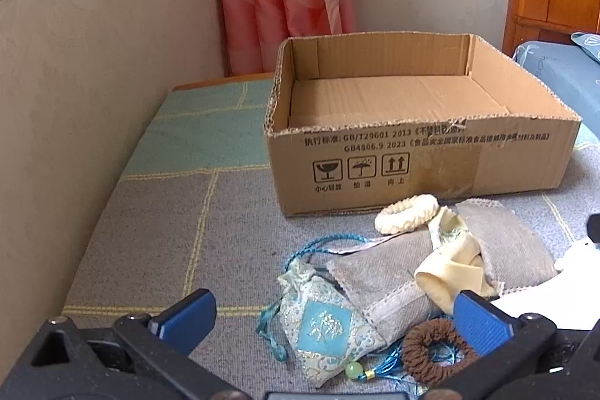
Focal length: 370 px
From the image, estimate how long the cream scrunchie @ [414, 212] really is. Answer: 4.8 centimeters
